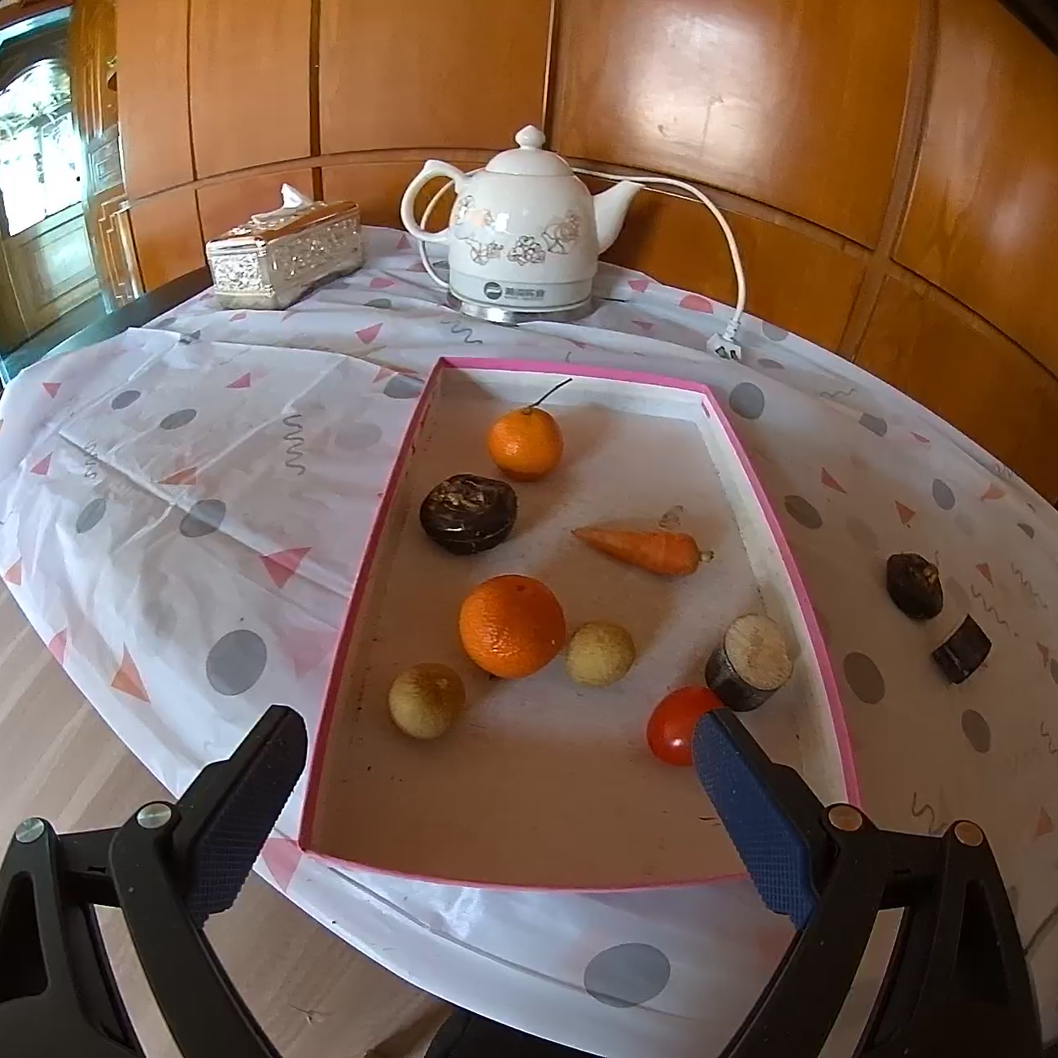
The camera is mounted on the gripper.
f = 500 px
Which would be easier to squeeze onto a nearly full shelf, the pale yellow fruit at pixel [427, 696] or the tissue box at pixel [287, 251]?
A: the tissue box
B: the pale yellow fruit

B: the pale yellow fruit

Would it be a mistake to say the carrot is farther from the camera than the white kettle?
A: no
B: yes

B: yes

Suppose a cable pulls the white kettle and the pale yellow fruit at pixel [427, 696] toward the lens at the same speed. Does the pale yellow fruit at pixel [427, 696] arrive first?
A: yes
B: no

A: yes

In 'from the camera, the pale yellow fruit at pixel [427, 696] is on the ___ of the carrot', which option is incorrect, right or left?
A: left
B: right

B: right

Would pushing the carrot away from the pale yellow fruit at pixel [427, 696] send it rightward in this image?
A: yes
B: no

A: yes

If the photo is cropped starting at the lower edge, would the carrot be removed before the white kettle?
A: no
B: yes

B: yes

